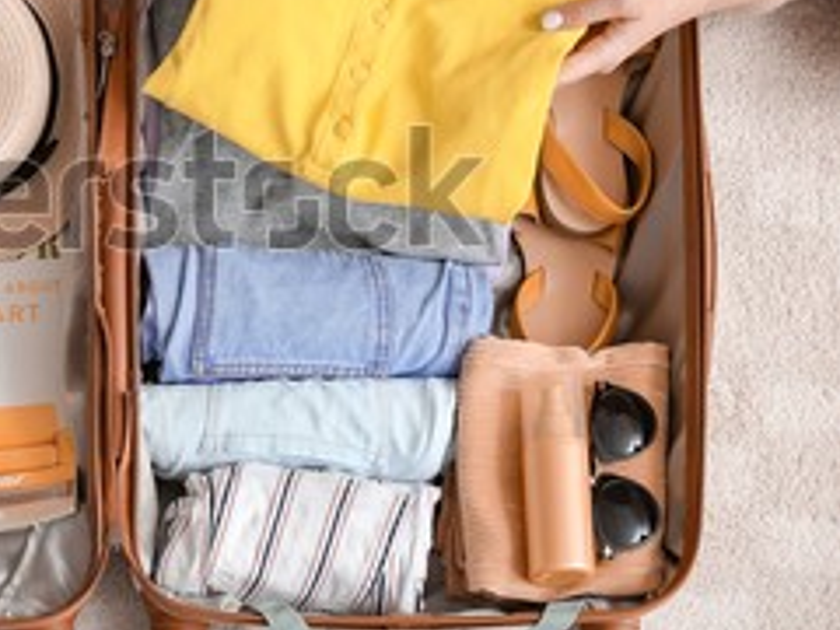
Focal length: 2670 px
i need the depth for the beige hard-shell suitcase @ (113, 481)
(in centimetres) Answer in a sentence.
The distance between the lens and the beige hard-shell suitcase @ (113, 481) is 188.3 cm.
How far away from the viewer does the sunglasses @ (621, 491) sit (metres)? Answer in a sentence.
The estimated depth of the sunglasses @ (621, 491) from the camera is 1.897 m.
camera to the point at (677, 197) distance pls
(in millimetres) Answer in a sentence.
From the lens, the point at (677, 197) is about 1913 mm away.
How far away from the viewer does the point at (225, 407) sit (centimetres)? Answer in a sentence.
The point at (225, 407) sits 192.0 cm from the camera.
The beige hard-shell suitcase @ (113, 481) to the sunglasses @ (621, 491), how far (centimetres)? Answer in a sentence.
Measured point to point, the beige hard-shell suitcase @ (113, 481) and the sunglasses @ (621, 491) are 36.1 cm apart.
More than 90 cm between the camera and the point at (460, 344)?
Yes.
